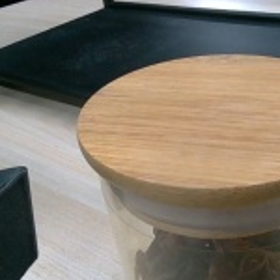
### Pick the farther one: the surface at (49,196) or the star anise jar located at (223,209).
surface at (49,196)

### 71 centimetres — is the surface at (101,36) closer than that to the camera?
yes

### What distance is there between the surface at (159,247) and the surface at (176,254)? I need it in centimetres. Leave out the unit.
0.4

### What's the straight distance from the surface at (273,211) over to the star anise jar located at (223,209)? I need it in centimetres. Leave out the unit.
1.0

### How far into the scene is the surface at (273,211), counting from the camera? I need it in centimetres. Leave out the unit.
7.5

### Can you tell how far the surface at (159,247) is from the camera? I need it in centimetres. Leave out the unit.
9.0

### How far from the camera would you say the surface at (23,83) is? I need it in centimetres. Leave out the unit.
32.6

